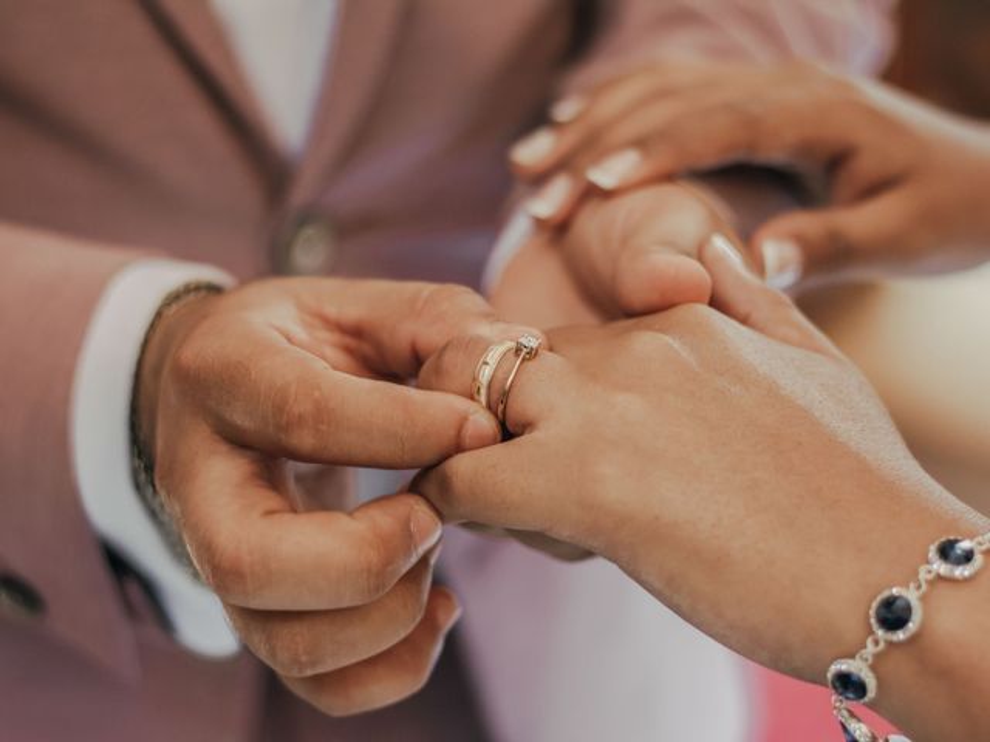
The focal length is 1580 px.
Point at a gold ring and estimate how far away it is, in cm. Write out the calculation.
Location: (522, 357)
Edges: (498, 421), (531, 336)
Span in pixels = √((531 - 498)² + (421 - 336)²) = 91 px
Physical span ≈ 2.0 cm
Depth = focal length × physical span / span in pixels = 1580 × 2.0 / 91 = 34.7 cm
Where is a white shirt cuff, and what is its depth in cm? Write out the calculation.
Location: (115, 445)
Edges: (112, 279), (180, 643)
Span in pixels = √((180 - 112)² + (643 - 279)²) = 370 px
Physical span ≈ 8.9 cm
Depth = focal length × physical span / span in pixels = 1580 × 8.9 / 370 = 38.0 cm
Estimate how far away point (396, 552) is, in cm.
31.6
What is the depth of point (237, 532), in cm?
31.3
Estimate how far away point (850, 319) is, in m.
0.45
